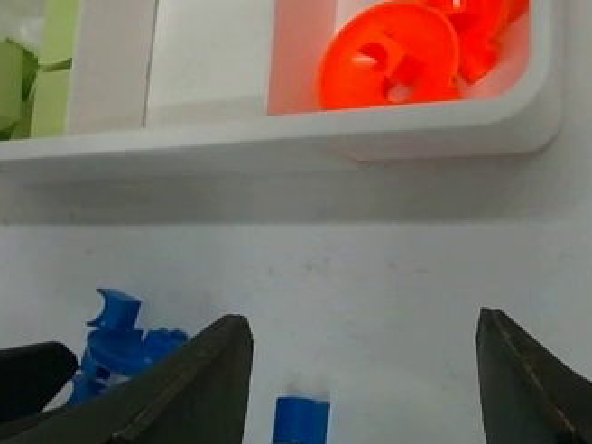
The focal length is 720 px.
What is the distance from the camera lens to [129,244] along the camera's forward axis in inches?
11.80

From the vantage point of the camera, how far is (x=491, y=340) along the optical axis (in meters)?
0.127

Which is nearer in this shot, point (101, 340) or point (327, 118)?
point (327, 118)

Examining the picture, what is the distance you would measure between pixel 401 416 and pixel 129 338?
0.113 m

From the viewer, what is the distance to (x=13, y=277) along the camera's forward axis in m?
0.335

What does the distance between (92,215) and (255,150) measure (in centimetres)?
12.3

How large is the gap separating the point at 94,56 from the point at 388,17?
11.6cm

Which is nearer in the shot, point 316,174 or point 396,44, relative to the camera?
point 396,44

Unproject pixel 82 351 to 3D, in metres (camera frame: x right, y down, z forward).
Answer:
(-0.087, 0.053, 0.305)

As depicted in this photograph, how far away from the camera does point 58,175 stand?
30.1 centimetres

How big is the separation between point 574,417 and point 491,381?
0.043 meters

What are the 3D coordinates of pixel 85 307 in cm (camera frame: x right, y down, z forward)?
(-8.6, 3.6, 30.7)

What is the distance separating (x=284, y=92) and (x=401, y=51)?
1.52 inches

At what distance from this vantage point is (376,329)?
0.765ft

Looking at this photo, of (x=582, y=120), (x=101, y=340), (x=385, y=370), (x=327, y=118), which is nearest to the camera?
(x=327, y=118)

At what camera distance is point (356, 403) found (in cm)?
23.3

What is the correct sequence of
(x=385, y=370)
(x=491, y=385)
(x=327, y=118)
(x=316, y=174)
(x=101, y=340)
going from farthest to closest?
(x=101, y=340)
(x=316, y=174)
(x=385, y=370)
(x=327, y=118)
(x=491, y=385)

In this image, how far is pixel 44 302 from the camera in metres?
0.322

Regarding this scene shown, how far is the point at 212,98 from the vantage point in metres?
0.282

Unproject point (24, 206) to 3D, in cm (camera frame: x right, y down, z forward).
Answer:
(-12.1, -0.7, 33.9)

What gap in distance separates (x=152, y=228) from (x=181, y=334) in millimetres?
46

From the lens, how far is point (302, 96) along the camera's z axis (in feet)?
0.761

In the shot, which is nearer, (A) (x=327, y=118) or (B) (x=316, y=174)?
(A) (x=327, y=118)
